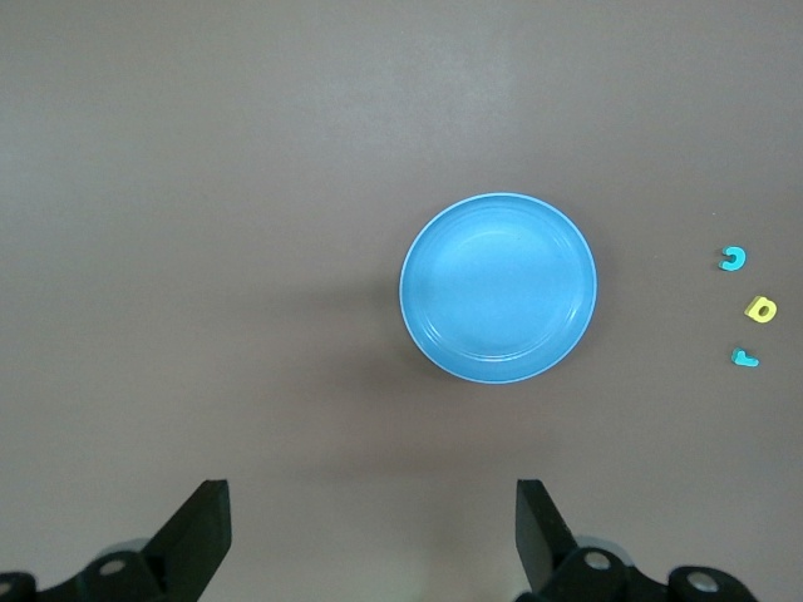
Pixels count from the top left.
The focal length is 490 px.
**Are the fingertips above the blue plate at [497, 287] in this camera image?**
No.

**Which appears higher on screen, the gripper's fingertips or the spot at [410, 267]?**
The spot at [410, 267] is higher in the 2D image.

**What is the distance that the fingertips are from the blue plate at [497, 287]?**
About 369 mm straight-line.

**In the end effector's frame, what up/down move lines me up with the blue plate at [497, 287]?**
Go 51 mm up.

